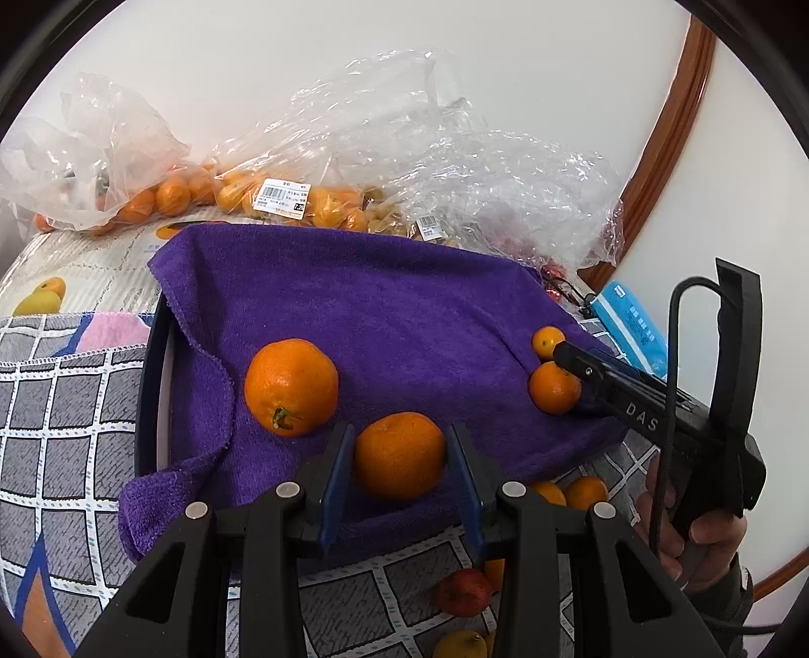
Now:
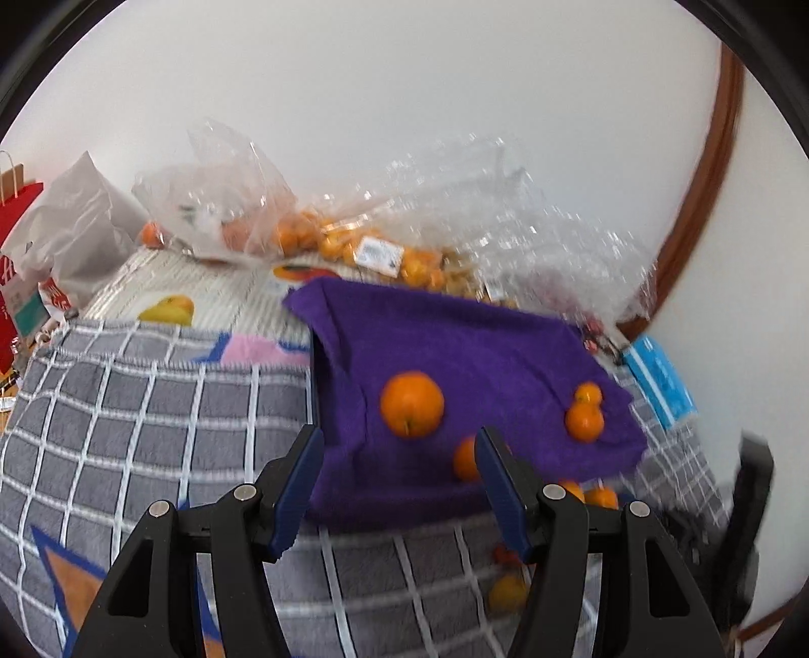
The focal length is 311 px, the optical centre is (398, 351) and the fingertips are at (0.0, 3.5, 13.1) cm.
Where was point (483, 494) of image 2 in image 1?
[417, 518]
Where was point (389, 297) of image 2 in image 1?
[282, 241]
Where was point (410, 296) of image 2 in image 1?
[310, 237]
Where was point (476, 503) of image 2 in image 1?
[405, 533]
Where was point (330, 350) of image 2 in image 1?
[183, 316]
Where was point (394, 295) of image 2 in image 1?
[289, 237]
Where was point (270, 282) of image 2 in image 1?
[151, 245]
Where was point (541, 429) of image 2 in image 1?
[497, 401]
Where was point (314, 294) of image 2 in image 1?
[179, 246]
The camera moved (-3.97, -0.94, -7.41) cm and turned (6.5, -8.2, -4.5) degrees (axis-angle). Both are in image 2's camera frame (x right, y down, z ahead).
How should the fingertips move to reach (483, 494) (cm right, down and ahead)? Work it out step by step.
Match in image 1: (417, 518)
Lens distortion: large, but it has little effect on this depth
With the camera's turn undone = (417, 518) rotated by (-6.5, 8.2, 4.5) degrees = (449, 573)
Disparity in y = 573 - 494 = 79 px
Pixels from centre = 573 - 351 = 222 px
Depth = (focal length * move down - pixels from centre * move ahead) / disparity = (311 * (-0.94) - 222 * (-7.41)) / 79 = (-292.34 - (-1645.02)) / 79 = 1352.68 / 79 = 17.1 cm
Right of the camera ~ 5.2 cm
Down from the camera ~ 8.6 cm
Offset = (right, down, depth) - fingertips = (5.2, 8.6, 17.1) - (0.0, 3.5, 13.1) = (5.2, 5.1, 4.0) cm
Is that point where the fingertips would close? no
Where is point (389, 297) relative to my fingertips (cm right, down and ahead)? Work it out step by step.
Match in image 1: (282, 241)
Lens distortion: too large to triangulate
Depth ~ 29.9 cm
Right of the camera = (x - centre x) * depth / focal length = (389 - 398) * 29.9 / 311 = -0.9 cm
Down from the camera = (y - centre y) * depth / focal length = (297 - 351) * 29.9 / 311 = -5.2 cm
Offset = (right, down, depth) - fingertips = (-0.9, -5.2, 29.9) - (0.0, 3.5, 13.1) = (-0.9, -8.7, 16.8) cm
Is that point where the fingertips would close? no
